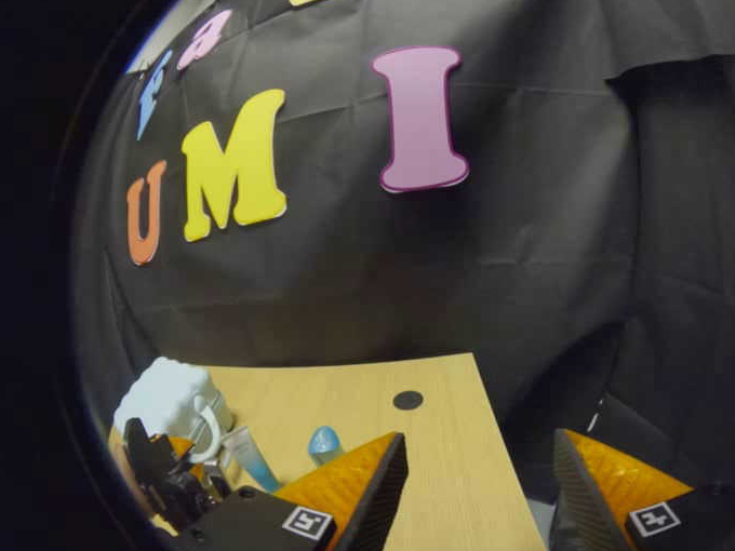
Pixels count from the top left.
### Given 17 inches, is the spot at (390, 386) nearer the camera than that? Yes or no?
No

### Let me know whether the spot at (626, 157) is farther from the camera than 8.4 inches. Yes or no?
Yes

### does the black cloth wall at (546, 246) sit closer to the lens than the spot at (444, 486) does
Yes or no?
No

